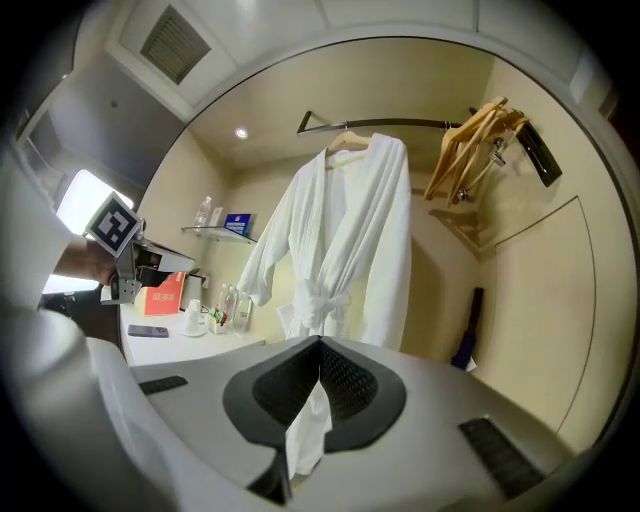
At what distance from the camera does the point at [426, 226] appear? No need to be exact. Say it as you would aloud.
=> Twenty-two inches
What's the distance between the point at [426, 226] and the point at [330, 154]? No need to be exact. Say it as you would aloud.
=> Nineteen inches
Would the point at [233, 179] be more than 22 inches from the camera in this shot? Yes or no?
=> Yes
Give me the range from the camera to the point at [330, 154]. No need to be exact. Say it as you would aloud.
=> Twenty inches
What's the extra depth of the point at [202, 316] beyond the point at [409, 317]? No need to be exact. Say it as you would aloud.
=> Seven inches
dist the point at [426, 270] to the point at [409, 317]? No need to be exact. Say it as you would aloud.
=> Eight inches
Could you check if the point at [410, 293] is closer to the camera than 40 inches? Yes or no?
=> Yes
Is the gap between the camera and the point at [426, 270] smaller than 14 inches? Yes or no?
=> No
